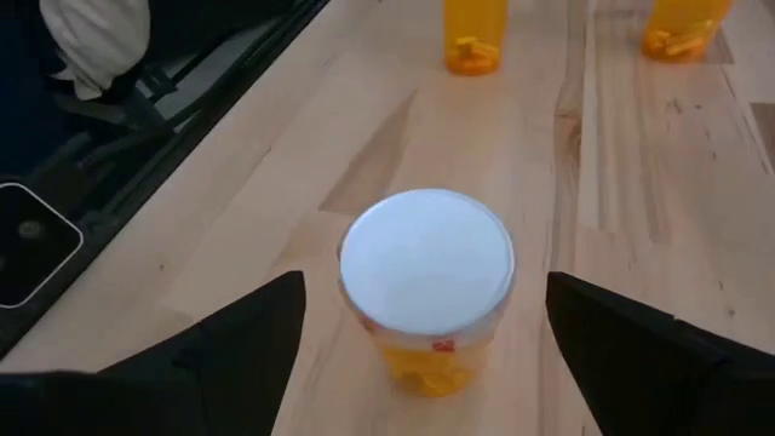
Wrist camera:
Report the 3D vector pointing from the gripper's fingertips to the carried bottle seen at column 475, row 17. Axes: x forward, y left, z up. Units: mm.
(131, -38, 142)
